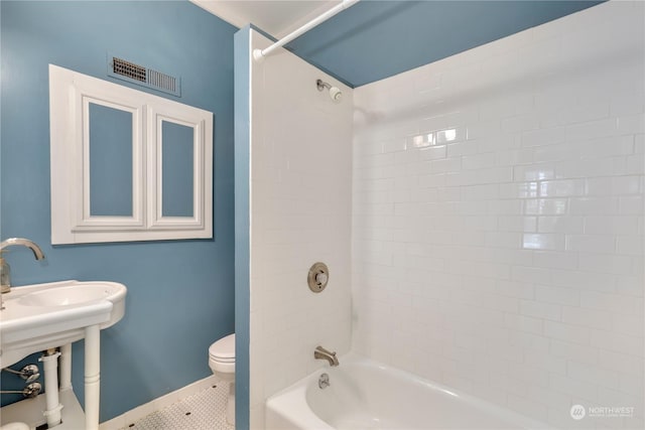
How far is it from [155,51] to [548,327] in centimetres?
270

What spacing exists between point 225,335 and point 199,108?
1.76m

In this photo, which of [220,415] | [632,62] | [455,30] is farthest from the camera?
[220,415]

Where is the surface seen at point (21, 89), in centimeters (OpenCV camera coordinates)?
(-145, -61, 137)

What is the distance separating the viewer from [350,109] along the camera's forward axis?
6.37ft

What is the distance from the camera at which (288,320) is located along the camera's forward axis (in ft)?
5.04

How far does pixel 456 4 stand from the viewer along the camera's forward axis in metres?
1.52

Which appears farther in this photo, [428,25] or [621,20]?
[428,25]

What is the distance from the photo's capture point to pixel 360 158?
76.0 inches

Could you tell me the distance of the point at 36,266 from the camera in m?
1.44

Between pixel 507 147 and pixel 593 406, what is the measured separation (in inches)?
47.0

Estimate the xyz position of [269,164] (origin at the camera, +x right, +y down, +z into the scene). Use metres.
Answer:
(-0.26, -0.25, 1.42)

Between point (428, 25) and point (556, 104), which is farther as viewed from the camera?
point (428, 25)

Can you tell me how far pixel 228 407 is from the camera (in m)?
1.81

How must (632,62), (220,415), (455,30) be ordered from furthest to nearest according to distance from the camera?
(220,415)
(455,30)
(632,62)

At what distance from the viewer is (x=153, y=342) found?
187 cm

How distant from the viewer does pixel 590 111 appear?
4.01 feet

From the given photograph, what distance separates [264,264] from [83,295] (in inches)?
37.8

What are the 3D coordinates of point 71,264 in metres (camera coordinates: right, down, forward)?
(-1.36, 0.27, 1.53)

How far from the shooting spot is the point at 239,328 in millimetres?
1401

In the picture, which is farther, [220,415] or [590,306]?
[220,415]

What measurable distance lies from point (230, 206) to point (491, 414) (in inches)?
82.3

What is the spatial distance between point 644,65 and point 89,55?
262 cm
